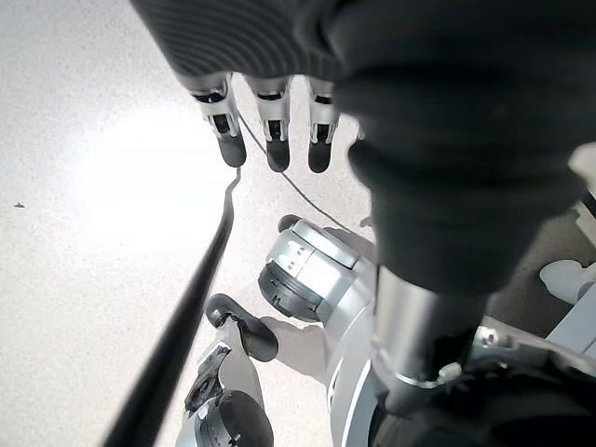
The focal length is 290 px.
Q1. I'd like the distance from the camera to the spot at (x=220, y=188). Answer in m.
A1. 0.636 m or so.

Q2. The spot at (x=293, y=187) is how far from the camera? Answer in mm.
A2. 662 mm.

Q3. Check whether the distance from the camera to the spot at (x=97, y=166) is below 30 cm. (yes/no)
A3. no

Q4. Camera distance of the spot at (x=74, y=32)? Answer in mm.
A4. Roughly 624 mm from the viewpoint.

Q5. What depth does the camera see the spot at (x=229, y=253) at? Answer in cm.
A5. Somewhere near 65.1 cm.

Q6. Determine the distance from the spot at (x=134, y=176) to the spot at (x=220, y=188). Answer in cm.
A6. roughly 18.7 cm

